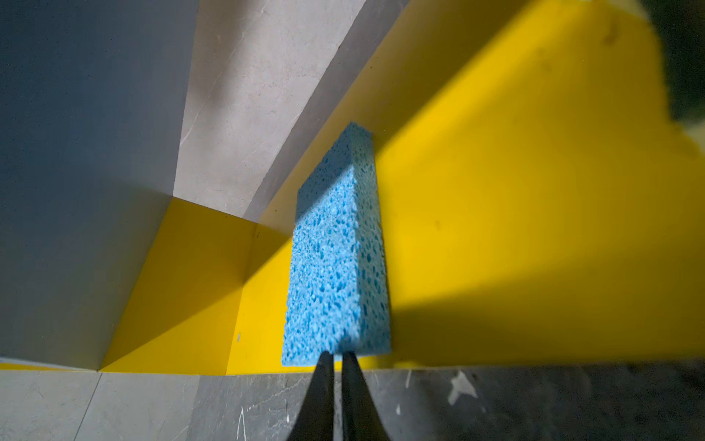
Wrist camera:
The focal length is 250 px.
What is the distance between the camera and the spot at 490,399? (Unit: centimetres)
7.4 cm
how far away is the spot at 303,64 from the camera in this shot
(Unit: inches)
14.7 in
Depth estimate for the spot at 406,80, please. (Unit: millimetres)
139 mm
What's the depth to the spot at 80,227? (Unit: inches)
5.0 in
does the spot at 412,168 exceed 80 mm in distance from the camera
Yes
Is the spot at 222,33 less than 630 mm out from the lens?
Yes
